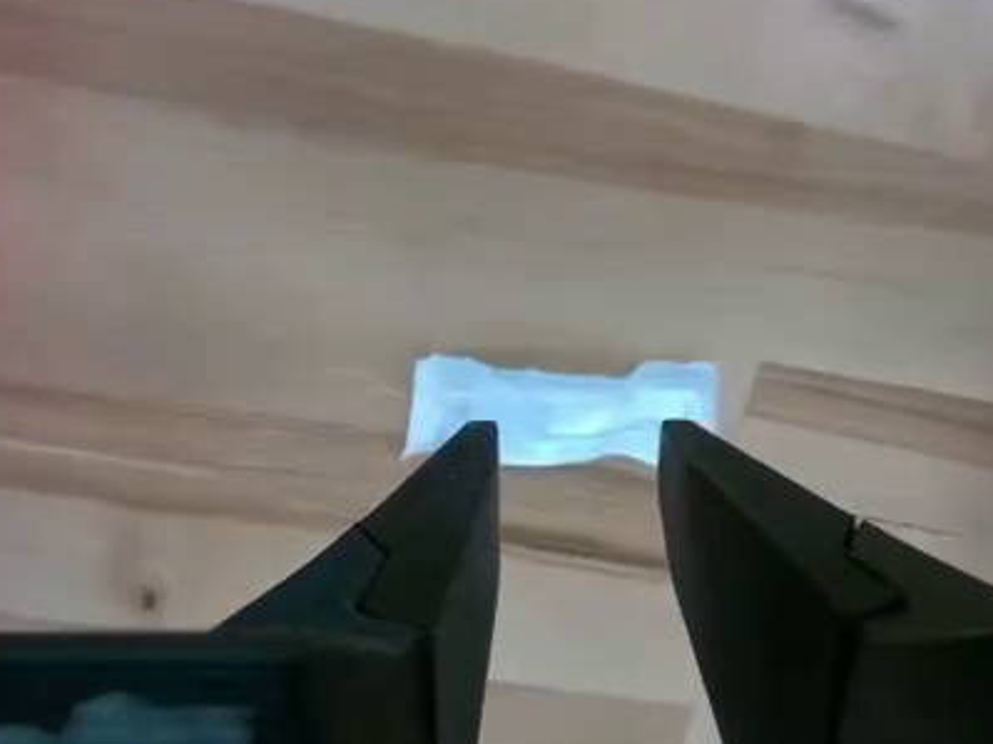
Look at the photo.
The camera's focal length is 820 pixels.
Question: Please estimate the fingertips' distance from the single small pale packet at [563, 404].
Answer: 1.9in

